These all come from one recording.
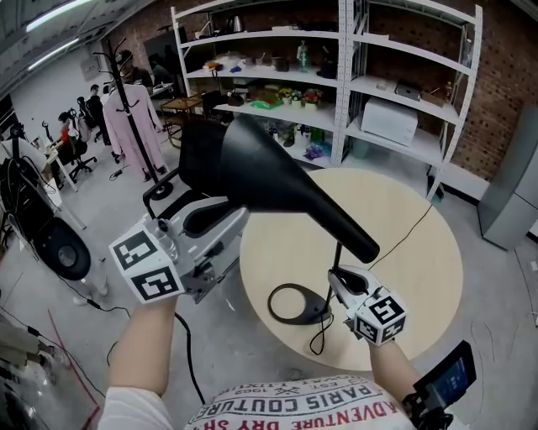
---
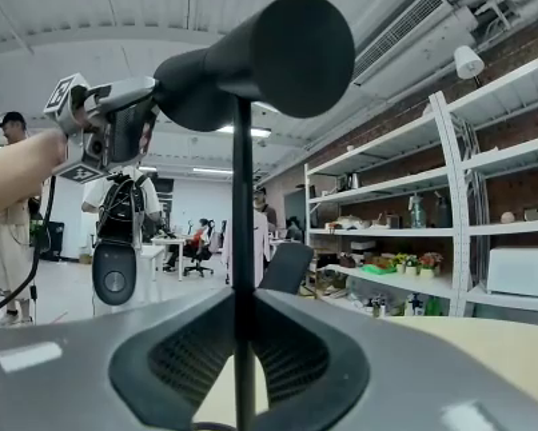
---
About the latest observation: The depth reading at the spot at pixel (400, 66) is 148 centimeters.
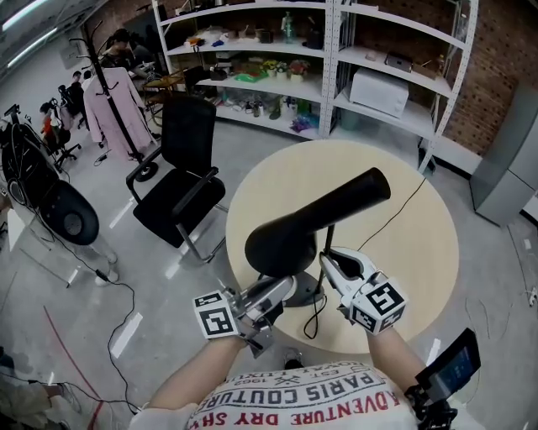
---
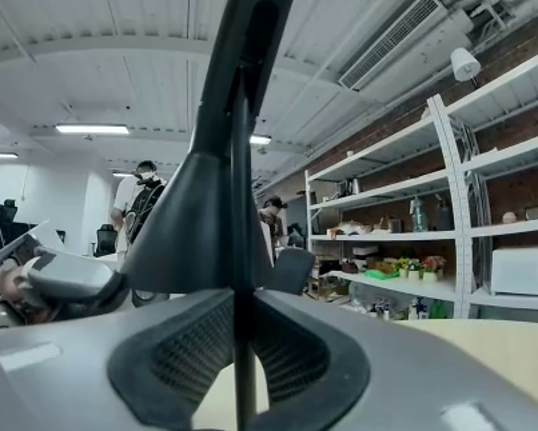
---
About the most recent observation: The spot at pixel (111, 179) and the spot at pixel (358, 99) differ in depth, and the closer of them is the spot at pixel (358, 99).
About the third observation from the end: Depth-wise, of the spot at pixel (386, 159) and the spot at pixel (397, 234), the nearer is the spot at pixel (397, 234).
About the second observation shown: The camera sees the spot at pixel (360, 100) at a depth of 254 centimeters.
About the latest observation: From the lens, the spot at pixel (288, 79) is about 209 centimeters away.
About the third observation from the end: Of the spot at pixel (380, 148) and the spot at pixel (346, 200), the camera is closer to the spot at pixel (380, 148).
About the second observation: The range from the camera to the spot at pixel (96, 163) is 21 centimeters.
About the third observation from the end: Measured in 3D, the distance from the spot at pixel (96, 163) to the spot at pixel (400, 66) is 238 centimeters.
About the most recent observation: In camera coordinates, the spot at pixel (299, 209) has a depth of 398 centimeters.
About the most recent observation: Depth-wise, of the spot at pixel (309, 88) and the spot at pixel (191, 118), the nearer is the spot at pixel (309, 88).
